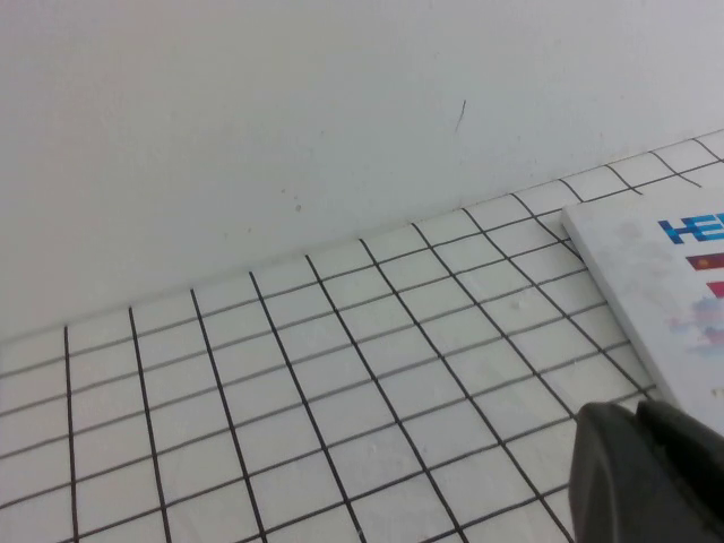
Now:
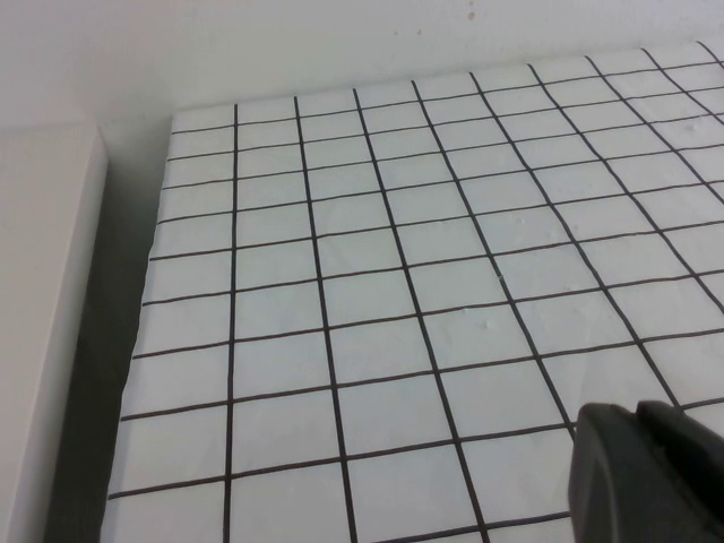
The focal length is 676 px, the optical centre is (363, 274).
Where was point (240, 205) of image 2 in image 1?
[78, 473]
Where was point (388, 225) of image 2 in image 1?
[239, 478]
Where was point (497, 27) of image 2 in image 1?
[325, 213]
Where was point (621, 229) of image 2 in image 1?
[466, 447]
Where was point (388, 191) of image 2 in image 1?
[236, 428]
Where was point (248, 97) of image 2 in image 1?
[79, 316]
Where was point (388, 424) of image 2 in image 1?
out of view
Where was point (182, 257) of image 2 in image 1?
out of view
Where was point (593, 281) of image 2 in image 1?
[446, 523]
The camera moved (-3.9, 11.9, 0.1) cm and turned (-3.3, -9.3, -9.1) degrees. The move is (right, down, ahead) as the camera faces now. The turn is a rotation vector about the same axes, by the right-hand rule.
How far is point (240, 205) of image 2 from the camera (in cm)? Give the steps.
Same point in image 1: (78, 473)
Lens distortion: small
Without the rotation = (78, 473) rotated by (3.3, 9.3, 9.1) degrees = (180, 386)
Disparity in y = 386 - 205 = 181 px
Pixels from centre = 386 - 274 = 112 px
Depth = (focal length × move down - pixels from centre × move ahead) / disparity = (676 × 11.9 - 112 × 0.1) / 181 = (8044.4 - 11.2) / 181 = 8033.2 / 181 = 44.4 cm
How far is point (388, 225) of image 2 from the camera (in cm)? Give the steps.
Same point in image 1: (239, 478)
Lens distortion: small
Without the rotation = (239, 478) rotated by (3.3, 9.3, 9.1) degrees = (324, 420)
Disparity in y = 420 - 225 = 195 px
Pixels from centre = 420 - 274 = 146 px
Depth = (focal length × move down - pixels from centre × move ahead) / disparity = (676 × 11.9 - 146 × 0.1) / 195 = (8044.4 - 14.6) / 195 = 8029.8 / 195 = 41.2 cm
